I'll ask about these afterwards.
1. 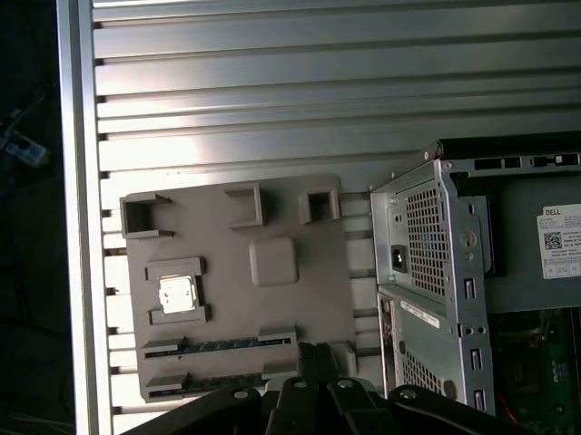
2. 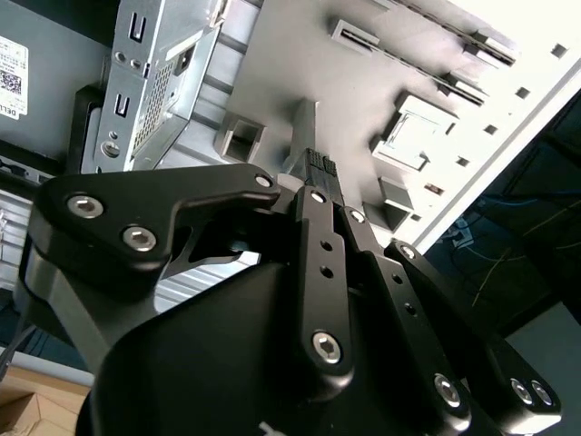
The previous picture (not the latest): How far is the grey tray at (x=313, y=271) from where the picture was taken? 36.0 cm
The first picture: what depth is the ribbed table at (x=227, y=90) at 37.2 cm
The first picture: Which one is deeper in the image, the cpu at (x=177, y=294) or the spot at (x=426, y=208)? the cpu at (x=177, y=294)
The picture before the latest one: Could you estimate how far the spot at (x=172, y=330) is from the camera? 35.5 cm
